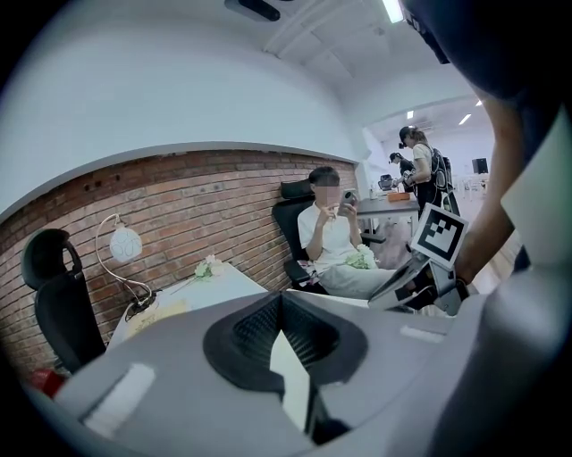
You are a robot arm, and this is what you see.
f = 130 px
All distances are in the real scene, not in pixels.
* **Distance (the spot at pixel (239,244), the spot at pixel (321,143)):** 1349 mm
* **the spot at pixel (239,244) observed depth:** 847 mm
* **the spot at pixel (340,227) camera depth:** 865 mm
